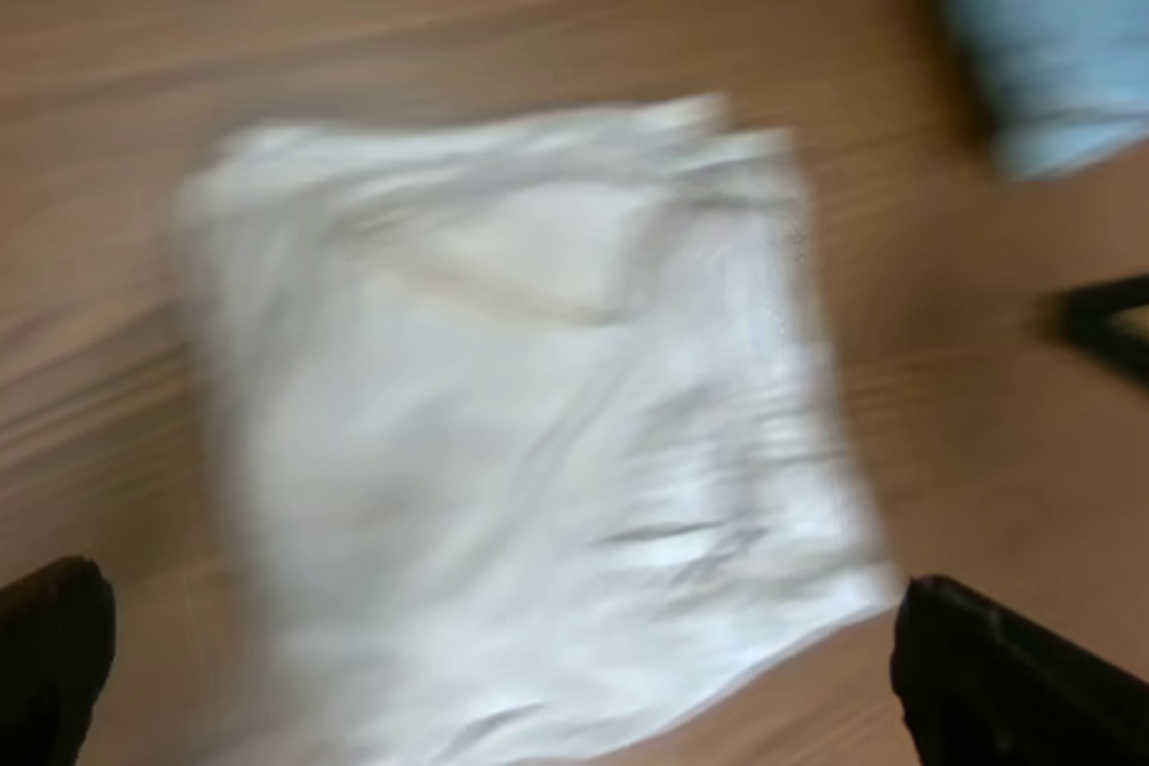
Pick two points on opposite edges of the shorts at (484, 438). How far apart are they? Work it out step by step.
Real size ≈ 31.6 cm
Edges: (213, 455), (837, 416)
Size in the image = sqrt((837 - 213)^2 + (455 - 416)^2) = 625 px
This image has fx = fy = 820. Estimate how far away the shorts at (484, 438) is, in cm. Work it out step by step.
Depth = focal length * real size / size in the image = 820 * 31.6 / 625 = 41.5 cm
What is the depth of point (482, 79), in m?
0.395
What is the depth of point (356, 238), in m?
0.375
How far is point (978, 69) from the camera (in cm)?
46.9
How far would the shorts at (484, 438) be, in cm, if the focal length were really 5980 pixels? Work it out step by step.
Depth = focal length * real size / size in the image = 5980 * 31.6 / 625 = 302.3 cm
